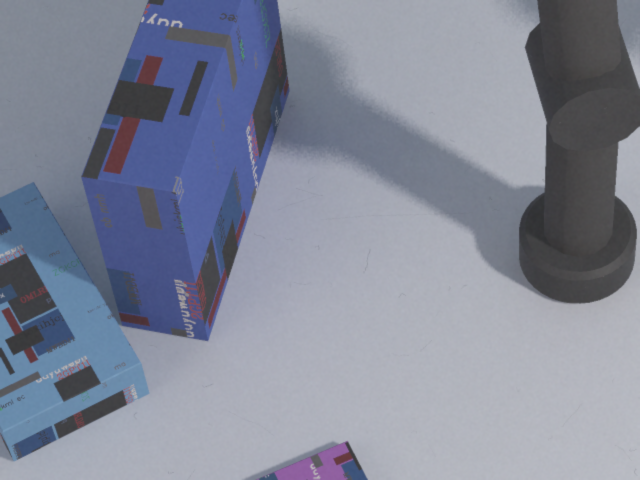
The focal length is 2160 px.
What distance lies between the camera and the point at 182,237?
1296 mm

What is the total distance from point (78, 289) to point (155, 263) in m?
0.07

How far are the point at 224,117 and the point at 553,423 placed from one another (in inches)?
10.98

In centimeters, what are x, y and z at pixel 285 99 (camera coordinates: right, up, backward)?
(-2.4, 9.7, -149.6)

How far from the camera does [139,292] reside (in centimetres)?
136.3

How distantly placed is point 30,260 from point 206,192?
0.14 metres

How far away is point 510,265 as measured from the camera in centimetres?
141.0

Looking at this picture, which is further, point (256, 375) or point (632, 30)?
point (632, 30)

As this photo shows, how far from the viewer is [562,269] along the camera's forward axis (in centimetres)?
136.3

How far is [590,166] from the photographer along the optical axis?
129.0cm

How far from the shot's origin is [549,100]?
123.2 cm

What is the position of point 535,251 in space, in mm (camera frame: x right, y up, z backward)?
(137, -7, -1373)

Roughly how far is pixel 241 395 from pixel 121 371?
81mm

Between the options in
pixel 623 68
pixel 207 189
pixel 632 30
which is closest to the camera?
pixel 623 68

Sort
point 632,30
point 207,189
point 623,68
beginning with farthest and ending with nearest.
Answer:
1. point 632,30
2. point 207,189
3. point 623,68

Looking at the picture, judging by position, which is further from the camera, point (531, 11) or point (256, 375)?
point (531, 11)

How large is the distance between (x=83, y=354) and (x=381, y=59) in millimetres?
321

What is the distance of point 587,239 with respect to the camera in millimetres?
1354

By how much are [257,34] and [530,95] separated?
21.3 centimetres

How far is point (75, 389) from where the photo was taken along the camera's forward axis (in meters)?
1.33

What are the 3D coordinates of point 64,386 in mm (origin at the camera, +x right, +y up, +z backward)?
(-158, -91, -1337)

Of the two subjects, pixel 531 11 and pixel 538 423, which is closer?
pixel 538 423

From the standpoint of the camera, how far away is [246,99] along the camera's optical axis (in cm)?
138.7
